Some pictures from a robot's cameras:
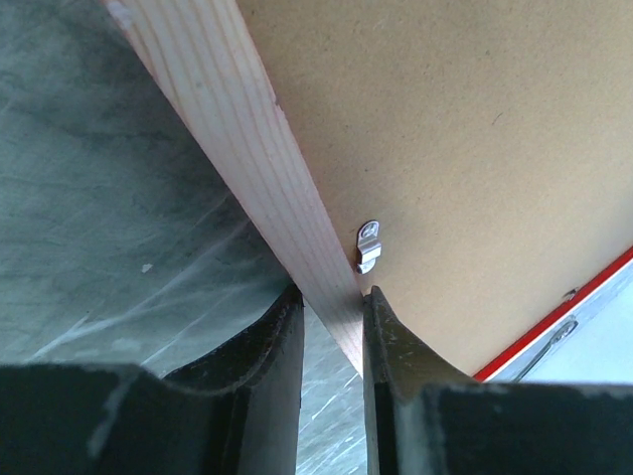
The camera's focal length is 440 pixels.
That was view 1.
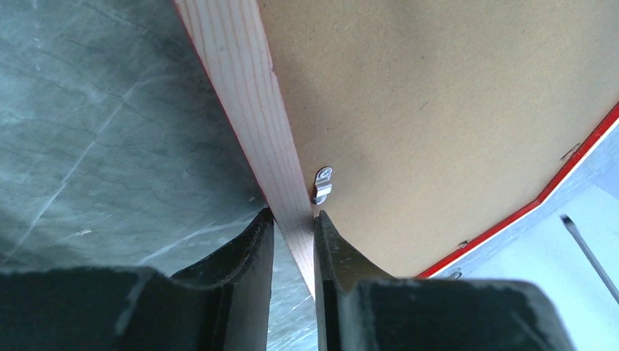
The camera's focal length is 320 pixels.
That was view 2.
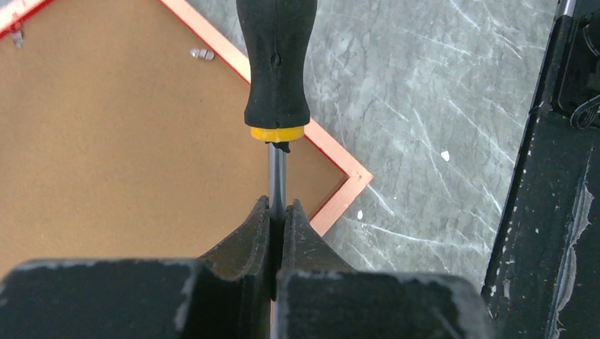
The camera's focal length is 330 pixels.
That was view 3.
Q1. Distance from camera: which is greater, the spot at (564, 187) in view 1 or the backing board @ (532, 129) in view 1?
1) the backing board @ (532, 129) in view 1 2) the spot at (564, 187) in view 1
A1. 2

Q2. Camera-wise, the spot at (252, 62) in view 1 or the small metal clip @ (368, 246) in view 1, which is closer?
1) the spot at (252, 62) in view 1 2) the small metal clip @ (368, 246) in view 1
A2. 1

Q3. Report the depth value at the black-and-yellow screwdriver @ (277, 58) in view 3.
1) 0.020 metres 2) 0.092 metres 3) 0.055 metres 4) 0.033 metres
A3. 2

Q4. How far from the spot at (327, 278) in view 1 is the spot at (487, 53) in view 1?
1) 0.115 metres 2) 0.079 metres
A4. 2

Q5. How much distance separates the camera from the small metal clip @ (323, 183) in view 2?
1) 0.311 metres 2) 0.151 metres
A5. 2

